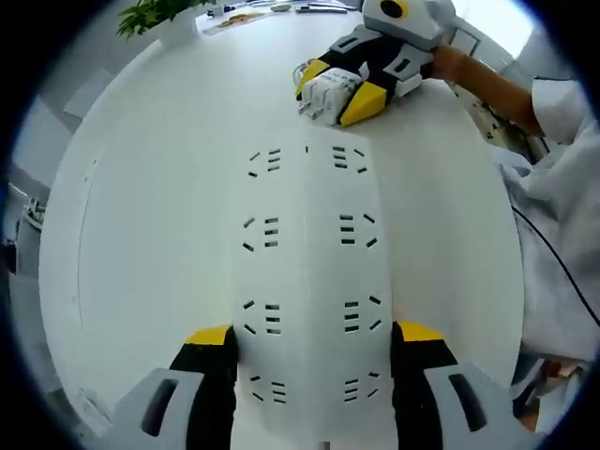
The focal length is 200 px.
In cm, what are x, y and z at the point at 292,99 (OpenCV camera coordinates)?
(-1.7, -13.5, 16.5)

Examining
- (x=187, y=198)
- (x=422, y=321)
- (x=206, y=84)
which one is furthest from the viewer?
(x=206, y=84)

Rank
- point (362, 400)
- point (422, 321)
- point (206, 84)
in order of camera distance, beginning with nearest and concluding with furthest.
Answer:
point (362, 400), point (422, 321), point (206, 84)

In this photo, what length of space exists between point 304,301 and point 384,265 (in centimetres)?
4.8

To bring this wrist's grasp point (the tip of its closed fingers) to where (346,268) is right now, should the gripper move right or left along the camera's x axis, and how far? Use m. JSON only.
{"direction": "right", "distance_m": 0.022}

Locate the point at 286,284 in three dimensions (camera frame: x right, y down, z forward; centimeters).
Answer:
(-1.1, 2.5, 9.5)

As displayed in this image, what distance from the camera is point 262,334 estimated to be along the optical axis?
90mm

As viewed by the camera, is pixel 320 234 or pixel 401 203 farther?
pixel 401 203

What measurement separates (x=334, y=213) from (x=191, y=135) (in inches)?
6.73

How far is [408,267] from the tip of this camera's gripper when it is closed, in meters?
0.078

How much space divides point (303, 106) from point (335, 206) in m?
0.110

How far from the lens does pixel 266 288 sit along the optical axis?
0.316 feet

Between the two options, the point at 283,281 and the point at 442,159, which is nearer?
the point at 283,281

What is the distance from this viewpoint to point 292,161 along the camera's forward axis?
111mm

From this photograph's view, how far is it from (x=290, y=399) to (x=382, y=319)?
67 mm

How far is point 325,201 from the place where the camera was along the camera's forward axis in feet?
0.345

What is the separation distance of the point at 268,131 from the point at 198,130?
3.17 inches

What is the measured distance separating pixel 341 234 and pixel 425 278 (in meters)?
0.078

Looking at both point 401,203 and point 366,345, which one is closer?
point 366,345

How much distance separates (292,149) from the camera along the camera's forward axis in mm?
113

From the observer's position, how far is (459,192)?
0.140 metres

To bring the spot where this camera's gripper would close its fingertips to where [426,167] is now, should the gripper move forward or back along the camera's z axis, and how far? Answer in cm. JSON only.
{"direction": "forward", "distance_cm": 2.1}

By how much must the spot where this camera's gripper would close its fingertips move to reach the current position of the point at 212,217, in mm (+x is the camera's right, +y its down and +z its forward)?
(-70, -63, 13)

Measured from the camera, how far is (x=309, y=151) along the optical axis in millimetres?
112

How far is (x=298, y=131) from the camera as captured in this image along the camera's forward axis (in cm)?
11.7

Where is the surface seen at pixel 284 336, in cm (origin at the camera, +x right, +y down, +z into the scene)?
(-1.2, 5.0, 8.9)

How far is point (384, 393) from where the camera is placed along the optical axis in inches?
3.19
